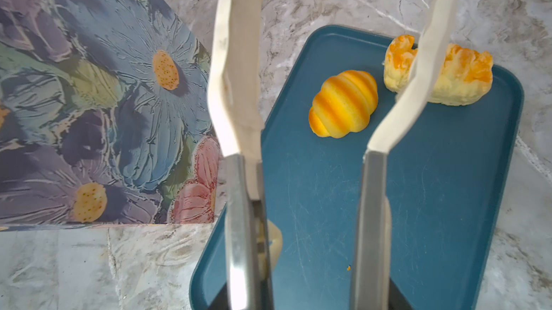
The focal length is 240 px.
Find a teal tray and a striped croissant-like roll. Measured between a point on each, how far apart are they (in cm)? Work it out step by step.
Teal tray: at (449, 161), depth ≈ 26.4 cm
Striped croissant-like roll: at (346, 100), depth ≈ 26.1 cm
Difference in the image plane ≈ 13.2 cm
Depth difference = 26.4 - 26.1 = 0.3 cm
Total distance = √(difference in the image plane² + depth difference²) = √(13.2² + 0.3²) = 13.2 cm
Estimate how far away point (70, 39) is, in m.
0.153
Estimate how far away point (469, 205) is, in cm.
24.9
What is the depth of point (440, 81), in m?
0.255
